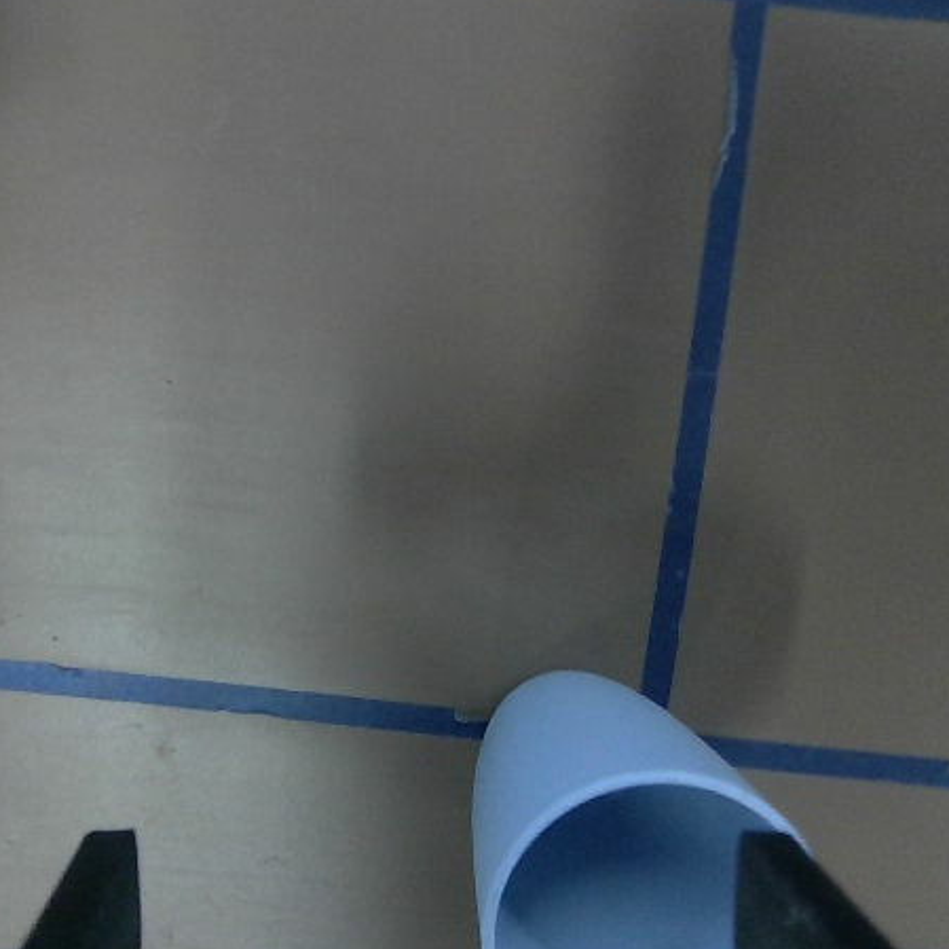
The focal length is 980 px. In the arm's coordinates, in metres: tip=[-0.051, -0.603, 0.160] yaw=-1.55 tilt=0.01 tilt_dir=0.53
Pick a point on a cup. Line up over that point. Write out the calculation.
Cup: at (633, 905)
Where the gripper would land: (398, 625)
Offset right in the picture ≈ 0.066 m
Offset up in the picture ≈ -0.075 m
Picture right, in the arm's axes = (cos(yaw), sin(yaw)) = (cos(-1.55), sin(-1.55)) = (0.021, -1.000)
Picture up, in the arm's axes = (-sin(yaw), cos(yaw)) = (1.000, 0.021)
Move = offset right * picture right + offset up * picture up = 0.066 * (0.021, -1.000) + (-0.075) * (1.000, 0.021) = (-0.074, -0.068) m
Goal = tip + move = (-0.051, -0.603) + (-0.074, -0.068) = (-0.125, -0.671) m
Distance to move = sqrt((-0.074)^2 + (-0.068)^2) = 0.100 m
Lined up already (within 0.02 m)? 0.100 >= 0.02, so no
